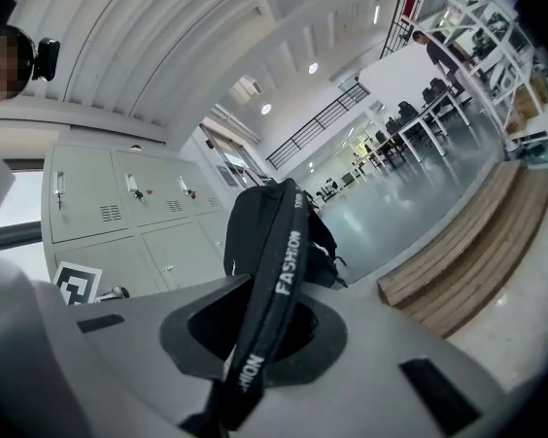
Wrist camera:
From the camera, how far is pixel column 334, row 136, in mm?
5758
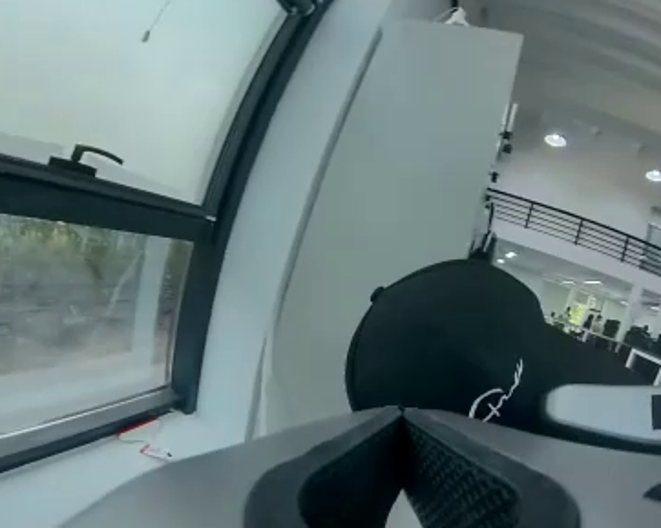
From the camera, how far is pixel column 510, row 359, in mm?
135
